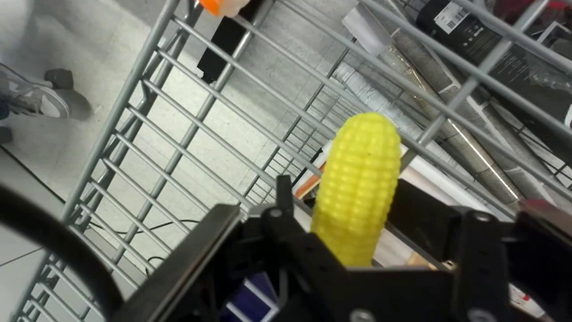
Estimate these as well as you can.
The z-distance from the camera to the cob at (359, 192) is 13.9 cm.
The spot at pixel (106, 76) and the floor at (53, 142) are 31.5 cm apart.
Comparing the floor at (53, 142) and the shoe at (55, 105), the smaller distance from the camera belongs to the shoe.
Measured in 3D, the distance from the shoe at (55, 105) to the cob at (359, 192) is 109.1 cm.
